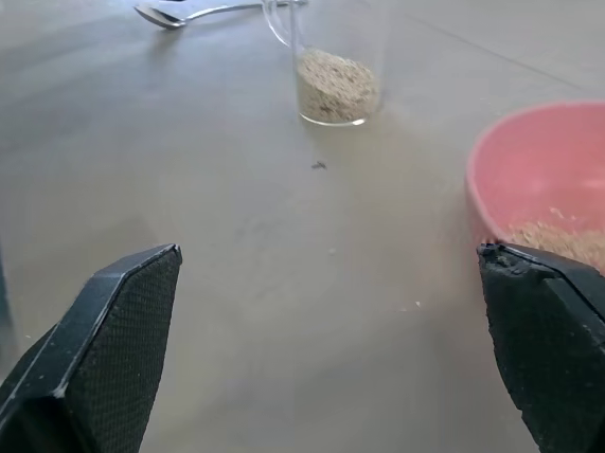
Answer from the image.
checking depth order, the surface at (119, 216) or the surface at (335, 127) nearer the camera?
The surface at (119, 216)
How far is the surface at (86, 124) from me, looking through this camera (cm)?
About 32.3 centimetres
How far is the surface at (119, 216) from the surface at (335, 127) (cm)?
About 15.7 centimetres
